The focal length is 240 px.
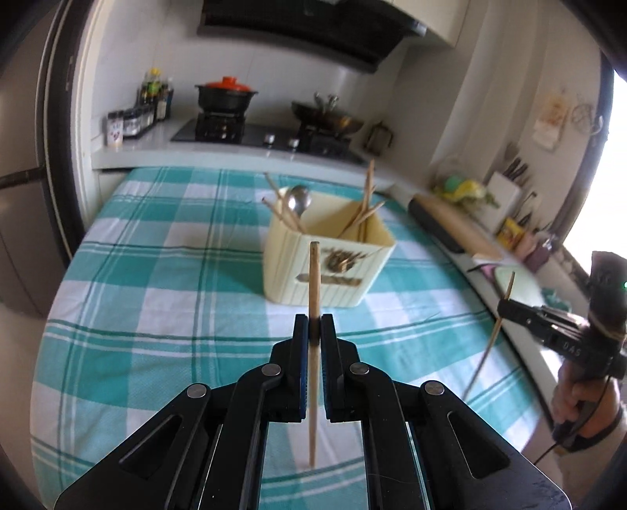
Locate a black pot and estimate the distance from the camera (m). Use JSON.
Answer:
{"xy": [225, 96], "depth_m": 0.668}

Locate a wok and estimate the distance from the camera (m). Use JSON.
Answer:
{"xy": [329, 118], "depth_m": 0.782}

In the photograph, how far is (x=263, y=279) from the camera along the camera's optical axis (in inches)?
14.18

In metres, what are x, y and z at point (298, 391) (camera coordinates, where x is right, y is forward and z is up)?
(-0.004, 0.072, -0.044)

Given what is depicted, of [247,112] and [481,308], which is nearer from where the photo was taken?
[481,308]

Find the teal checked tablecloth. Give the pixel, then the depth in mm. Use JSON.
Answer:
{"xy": [157, 294], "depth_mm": 287}

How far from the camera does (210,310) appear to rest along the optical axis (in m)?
0.302

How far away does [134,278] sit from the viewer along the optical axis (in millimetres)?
290

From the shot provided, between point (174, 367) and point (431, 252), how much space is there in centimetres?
64.8

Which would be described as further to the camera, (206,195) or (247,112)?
(247,112)

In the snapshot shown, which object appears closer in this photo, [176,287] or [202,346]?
[202,346]

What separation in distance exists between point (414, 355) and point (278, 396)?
33.4 centimetres

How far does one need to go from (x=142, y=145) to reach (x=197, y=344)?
637mm

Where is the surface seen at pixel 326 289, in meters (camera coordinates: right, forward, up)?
(0.021, 0.338, -0.041)

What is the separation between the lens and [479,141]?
0.814m

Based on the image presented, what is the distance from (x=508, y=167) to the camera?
2.367ft

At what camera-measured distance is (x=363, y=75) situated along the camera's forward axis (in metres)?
1.000

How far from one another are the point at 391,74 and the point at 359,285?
1.326 metres

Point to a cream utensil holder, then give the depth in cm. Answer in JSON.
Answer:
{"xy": [327, 267], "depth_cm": 30.8}

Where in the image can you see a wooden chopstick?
(314,283)

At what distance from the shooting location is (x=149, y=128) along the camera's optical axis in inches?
26.44

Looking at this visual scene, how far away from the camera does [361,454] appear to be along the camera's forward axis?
203 mm
